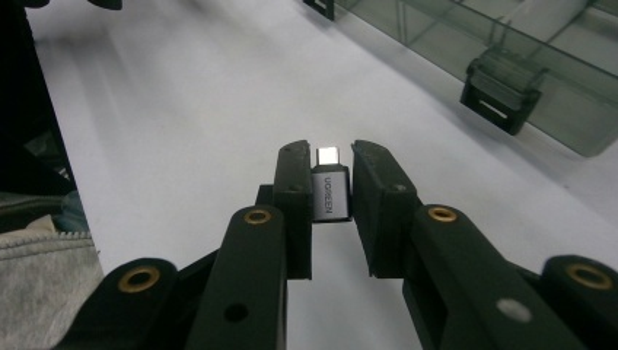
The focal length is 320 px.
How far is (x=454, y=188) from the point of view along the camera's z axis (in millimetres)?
130

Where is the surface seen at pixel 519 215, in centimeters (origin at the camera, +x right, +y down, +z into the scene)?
(8.0, 1.5, 11.9)

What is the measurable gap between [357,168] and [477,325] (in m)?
0.06

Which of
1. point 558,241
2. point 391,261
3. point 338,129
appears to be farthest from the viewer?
point 338,129

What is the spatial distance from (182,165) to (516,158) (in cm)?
16.5

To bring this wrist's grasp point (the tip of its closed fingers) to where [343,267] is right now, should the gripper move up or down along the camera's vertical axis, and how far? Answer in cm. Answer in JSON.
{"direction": "down", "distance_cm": 3.2}

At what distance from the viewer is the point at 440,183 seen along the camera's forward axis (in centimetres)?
13.3

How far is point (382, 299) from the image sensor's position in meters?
0.12

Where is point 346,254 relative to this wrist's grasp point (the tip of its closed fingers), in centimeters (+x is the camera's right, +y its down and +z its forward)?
(0.7, 2.7, 2.1)

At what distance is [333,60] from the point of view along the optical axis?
6.98 inches

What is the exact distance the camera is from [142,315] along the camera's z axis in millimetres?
49

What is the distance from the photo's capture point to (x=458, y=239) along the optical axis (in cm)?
6.4

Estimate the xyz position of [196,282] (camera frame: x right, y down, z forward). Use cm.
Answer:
(-2.3, 2.2, 6.6)

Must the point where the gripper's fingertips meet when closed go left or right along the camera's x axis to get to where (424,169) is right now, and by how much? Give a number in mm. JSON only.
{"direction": "right", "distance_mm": 42}

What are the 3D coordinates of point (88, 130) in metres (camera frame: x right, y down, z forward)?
(-0.156, -0.031, 0.223)

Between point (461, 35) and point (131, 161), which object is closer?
point (461, 35)

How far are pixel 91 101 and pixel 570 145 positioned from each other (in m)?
0.29

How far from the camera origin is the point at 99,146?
21.1cm

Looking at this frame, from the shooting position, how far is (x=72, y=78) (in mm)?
256

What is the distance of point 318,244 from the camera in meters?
0.14

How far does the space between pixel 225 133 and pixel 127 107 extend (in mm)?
90

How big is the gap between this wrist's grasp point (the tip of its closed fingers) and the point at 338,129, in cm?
5.5

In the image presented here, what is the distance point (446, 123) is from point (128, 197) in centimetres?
17.7

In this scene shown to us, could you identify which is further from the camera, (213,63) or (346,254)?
(213,63)

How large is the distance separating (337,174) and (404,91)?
8.4 centimetres

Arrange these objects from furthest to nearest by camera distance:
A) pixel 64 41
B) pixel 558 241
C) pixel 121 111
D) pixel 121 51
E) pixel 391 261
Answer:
pixel 64 41 > pixel 121 51 > pixel 121 111 > pixel 558 241 > pixel 391 261
